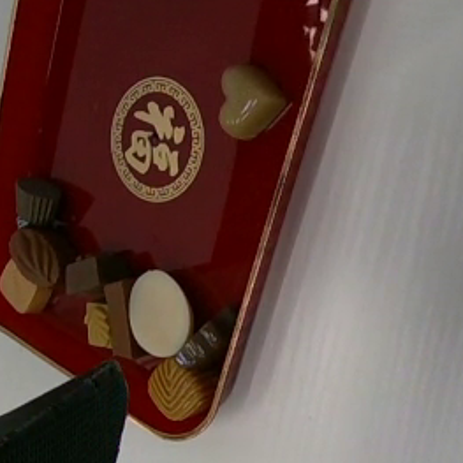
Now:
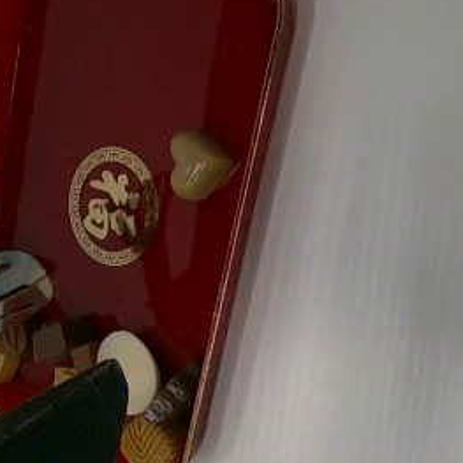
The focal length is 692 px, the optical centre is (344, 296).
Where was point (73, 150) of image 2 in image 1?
[118, 78]
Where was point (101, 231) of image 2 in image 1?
[142, 165]
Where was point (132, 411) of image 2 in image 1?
[161, 353]
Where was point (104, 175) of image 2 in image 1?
[150, 106]
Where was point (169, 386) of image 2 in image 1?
[202, 331]
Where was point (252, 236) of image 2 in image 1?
[300, 182]
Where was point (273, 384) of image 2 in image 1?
[310, 338]
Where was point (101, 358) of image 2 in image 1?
[134, 296]
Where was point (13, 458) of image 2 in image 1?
on the gripper
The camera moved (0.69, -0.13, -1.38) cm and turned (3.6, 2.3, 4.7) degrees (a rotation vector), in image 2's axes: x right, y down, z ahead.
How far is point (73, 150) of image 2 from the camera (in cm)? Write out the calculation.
In image 1: (118, 78)
Lens distortion: small
Corrected for the turn = (118, 78) rotated by (-3.6, -2.3, -4.7) degrees = (76, 142)
Disparity in y = 142 - 150 = -8 px, too small to triangulate
Depth by eye ≈ 33.1 cm
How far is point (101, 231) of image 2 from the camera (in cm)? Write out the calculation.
In image 1: (142, 165)
Lens distortion: small
Corrected for the turn = (142, 165) rotated by (-3.6, -2.3, -4.7) degrees = (105, 226)
Disparity in y = 226 - 231 = -5 px, too small to triangulate
Depth by eye ≈ 32.9 cm
